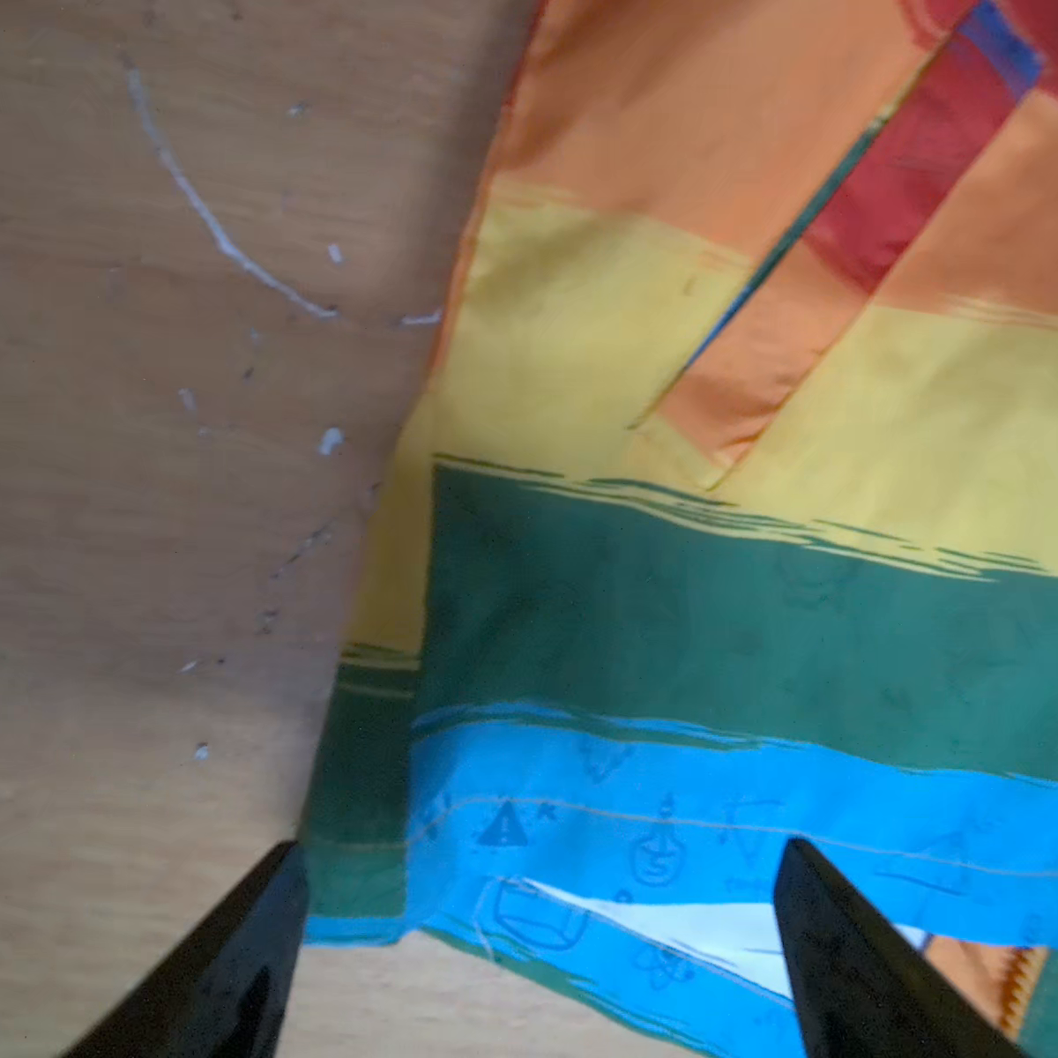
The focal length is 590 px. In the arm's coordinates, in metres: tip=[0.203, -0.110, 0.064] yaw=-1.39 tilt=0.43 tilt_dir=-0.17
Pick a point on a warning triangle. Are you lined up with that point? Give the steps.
Warning triangle: pixel (502, 823)
Where the gripper would land: (483, 736)
Error right in the image ≈ 0.004 m
Error up in the image ≈ -0.022 m
Image right, in the arm's axes = (cos(yaw), sin(yaw)) = (cos(-1.39), sin(-1.39)) = (0.180, -0.984)
Image up, in the arm's axes = (-sin(yaw), cos(yaw)) = (0.984, 0.180)
Move = error right · image right + error up · image up = 0.004 · (0.180, -0.984) + (-0.022) · (0.984, 0.180) = (-0.021, -0.008) m
Goal = tip + move = (0.203, -0.110) + (-0.021, -0.008) = (0.182, -0.118) m
Length of the move = √((-0.021)² + (-0.008)²) = 0.022 m
Lined up (within 0.02 m)? 0.022 ≥ 0.02, so no
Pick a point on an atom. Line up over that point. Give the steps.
Atom: pixel (663, 965)
Where the gripper would land: (483, 736)
Error right in the image ≈ 0.047 m
Error up in the image ≈ -0.064 m
Image right, in the arm's axes = (cos(yaw), sin(yaw)) = (cos(-1.39), sin(-1.39)) = (0.180, -0.984)
Image up, in the arm's axes = (-sin(yaw), cos(yaw)) = (0.984, 0.180)
Move = error right · image right + error up · image up = 0.047 · (0.180, -0.984) + (-0.064) · (0.984, 0.180) = (-0.055, -0.058) m
Goal = tip + move = (0.203, -0.110) + (-0.055, -0.058) = (0.148, -0.168) m
Length of the move = √((-0.055)² + (-0.058)²) = 0.080 m
Lined up before the move (within 0.02 m)? 0.080 ≥ 0.02, so no
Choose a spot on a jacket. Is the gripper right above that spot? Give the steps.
Jacket: pixel (824, 630)
Where the gripper would land: (483, 736)
Error right in the image ≈ 0.082 m
Error up in the image ≈ 0.023 m
Image right, in the arm's axes = (cos(yaw), sin(yaw)) = (cos(-1.39), sin(-1.39)) = (0.180, -0.984)
Image up, in the arm's axes = (-sin(yaw), cos(yaw)) = (0.984, 0.180)
Move = error right · image right + error up · image up = 0.082 · (0.180, -0.984) + 0.023 · (0.984, 0.180) = (0.037, -0.077) m
Goal = tip + move = (0.203, -0.110) + (0.037, -0.077) = (0.240, -0.187) m
Length of the move = √(0.037² + (-0.077)²) = 0.085 m
Lined up (within 0.02 m)? 0.085 ≥ 0.02, so no
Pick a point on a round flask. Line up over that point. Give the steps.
Round flask: pixel (655, 855)
Where the gripper would land: (483, 736)
Error right in the image ≈ 0.043 m
Error up in the image ≈ -0.032 m
Image right, in the arm's axes = (cos(yaw), sin(yaw)) = (cos(-1.39), sin(-1.39)) = (0.180, -0.984)
Image up, in the arm's axes = (-sin(yaw), cos(yaw)) = (0.984, 0.180)
Move = error right · image right + error up · image up = 0.043 · (0.180, -0.984) + (-0.032) · (0.984, 0.180) = (-0.024, -0.048) m
Goal = tip + move = (0.203, -0.110) + (-0.024, -0.048) = (0.179, -0.158) m
Length of the move = √((-0.024)² + (-0.048)²) = 0.054 m
Lined up before the move (within 0.02 m)? 0.054 ≥ 0.02, so no
